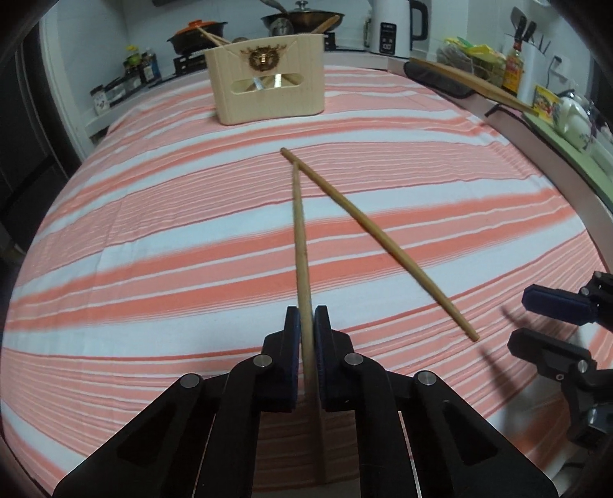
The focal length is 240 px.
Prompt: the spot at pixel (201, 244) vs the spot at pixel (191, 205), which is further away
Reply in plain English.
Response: I'd go with the spot at pixel (191, 205).

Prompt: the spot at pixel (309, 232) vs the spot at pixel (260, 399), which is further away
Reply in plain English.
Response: I'd go with the spot at pixel (309, 232).

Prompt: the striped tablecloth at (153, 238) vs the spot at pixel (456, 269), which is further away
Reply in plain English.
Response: I'd go with the striped tablecloth at (153, 238).

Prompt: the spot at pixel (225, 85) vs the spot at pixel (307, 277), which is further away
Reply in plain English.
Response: I'd go with the spot at pixel (225, 85).

